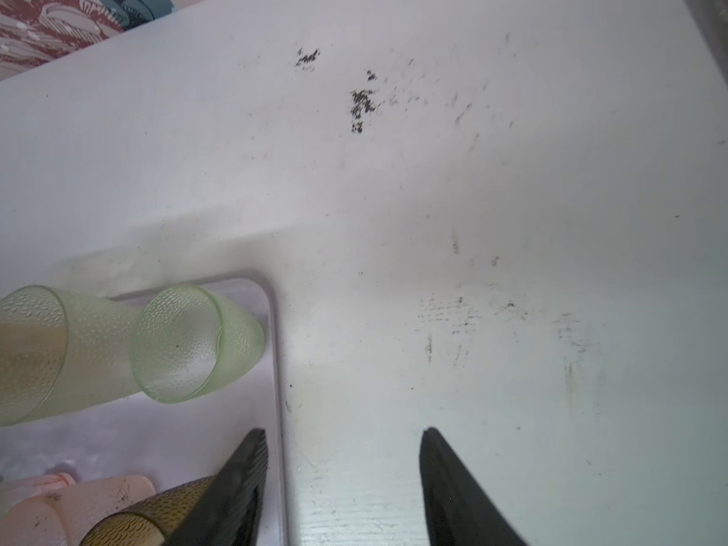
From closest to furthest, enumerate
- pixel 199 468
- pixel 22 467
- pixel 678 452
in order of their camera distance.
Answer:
pixel 678 452, pixel 199 468, pixel 22 467

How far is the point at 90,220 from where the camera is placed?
0.34m

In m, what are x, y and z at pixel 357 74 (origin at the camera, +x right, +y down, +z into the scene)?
(-0.008, -0.193, 0.316)

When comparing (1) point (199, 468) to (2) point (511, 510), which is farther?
(1) point (199, 468)

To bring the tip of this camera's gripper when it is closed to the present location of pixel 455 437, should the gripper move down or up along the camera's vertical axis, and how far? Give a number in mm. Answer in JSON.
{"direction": "down", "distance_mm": 64}

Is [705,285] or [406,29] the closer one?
[705,285]

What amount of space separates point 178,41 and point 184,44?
0.040ft

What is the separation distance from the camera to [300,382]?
0.26 meters

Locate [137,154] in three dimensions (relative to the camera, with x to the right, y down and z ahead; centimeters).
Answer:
(-27.2, -13.2, 34.8)

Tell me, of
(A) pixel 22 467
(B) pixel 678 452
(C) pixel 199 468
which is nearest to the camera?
(B) pixel 678 452

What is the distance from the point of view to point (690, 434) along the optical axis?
0.696 ft

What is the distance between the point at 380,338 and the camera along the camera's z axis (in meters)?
0.26

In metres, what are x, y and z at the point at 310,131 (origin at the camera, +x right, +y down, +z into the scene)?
(-0.055, -0.137, 0.311)

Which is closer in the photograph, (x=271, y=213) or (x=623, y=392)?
(x=623, y=392)

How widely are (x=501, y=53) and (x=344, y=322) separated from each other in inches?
10.81

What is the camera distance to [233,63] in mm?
351

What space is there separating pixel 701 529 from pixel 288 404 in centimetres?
27.7

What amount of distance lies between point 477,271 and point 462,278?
1.2cm

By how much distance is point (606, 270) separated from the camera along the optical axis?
240 mm

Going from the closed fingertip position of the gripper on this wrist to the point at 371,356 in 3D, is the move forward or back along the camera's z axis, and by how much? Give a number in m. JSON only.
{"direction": "forward", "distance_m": 0.160}

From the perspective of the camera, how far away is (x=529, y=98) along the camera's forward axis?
0.28 m

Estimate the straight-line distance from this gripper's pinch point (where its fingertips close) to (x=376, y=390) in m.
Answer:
0.16

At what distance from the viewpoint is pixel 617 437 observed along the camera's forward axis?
0.22 m

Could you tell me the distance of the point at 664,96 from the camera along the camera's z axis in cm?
25.9

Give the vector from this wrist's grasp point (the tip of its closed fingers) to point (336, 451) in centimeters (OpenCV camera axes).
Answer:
(-1.5, 8.3, 14.9)

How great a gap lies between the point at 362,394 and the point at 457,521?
0.616 feet

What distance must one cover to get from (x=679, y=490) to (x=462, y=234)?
0.664ft
